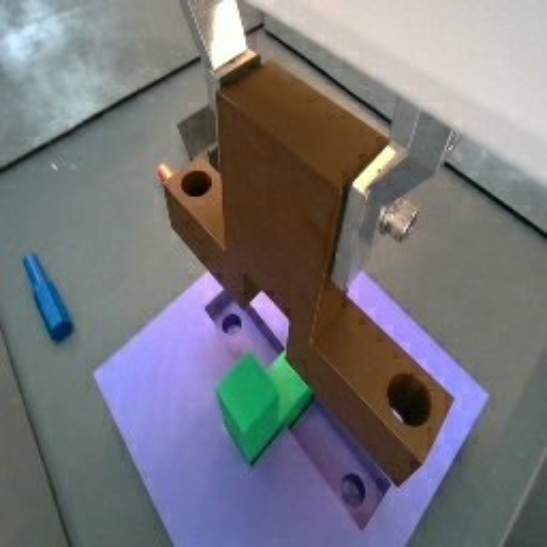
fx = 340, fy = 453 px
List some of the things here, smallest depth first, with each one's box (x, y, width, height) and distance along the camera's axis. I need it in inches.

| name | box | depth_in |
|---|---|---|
| green block | [216, 353, 64, 111] | 8.3 |
| green block | [267, 353, 45, 74] | 10.2 |
| blue plastic peg | [24, 252, 49, 90] | 13.6 |

